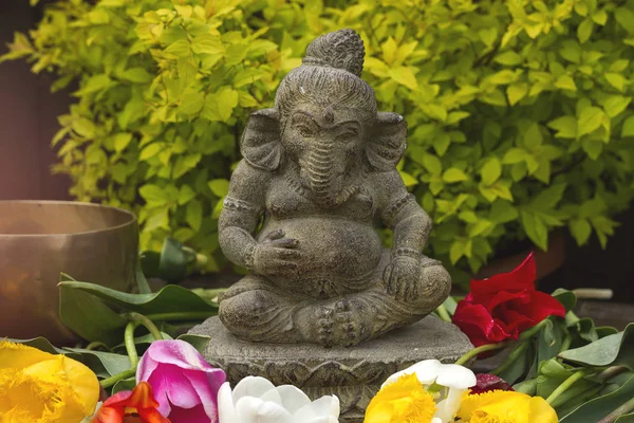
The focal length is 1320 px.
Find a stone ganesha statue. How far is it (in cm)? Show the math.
Pixel: (323, 214)
Endpoints: (323, 36), (327, 344)
Apparent size = sqrt((327 - 323)^2 + (344 - 36)^2) = 308 px
Real size ≈ 23.1 cm
Depth = focal length * real size / apparent size = 1320 * 23.1 / 308 = 99.0 cm
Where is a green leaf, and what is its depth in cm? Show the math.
Pixel: (146, 300)
Endpoints: (59, 286), (216, 307)
Apparent size = sqrt((216 - 59)^2 + (307 - 286)^2) = 158 px
Real size ≈ 12.5 cm
Depth = focal length * real size / apparent size = 1320 * 12.5 / 158 = 104.4 cm
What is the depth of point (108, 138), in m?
1.43
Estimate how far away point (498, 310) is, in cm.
102.4
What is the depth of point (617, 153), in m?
1.33
